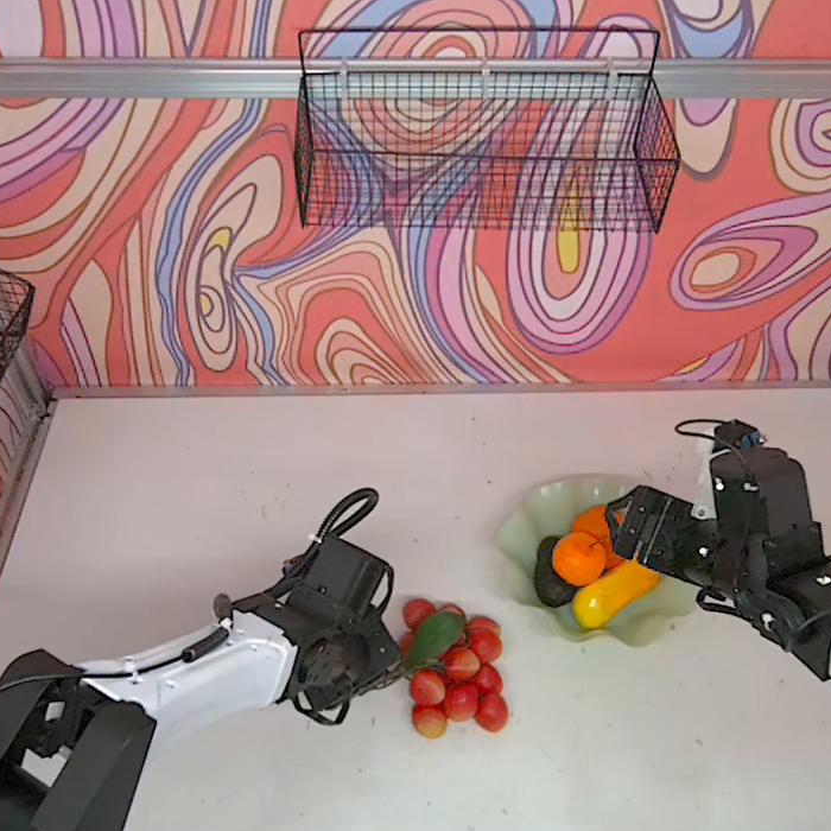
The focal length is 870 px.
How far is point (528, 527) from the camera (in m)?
1.04
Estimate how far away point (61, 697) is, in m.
0.51
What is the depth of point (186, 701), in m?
0.55
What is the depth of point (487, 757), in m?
0.90
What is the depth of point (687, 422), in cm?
70.4
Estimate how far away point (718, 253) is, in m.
1.12
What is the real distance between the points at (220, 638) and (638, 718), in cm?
51.5
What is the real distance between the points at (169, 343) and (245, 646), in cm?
71.2
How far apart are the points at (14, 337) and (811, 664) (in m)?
0.81
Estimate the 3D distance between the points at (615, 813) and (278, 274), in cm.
75.9
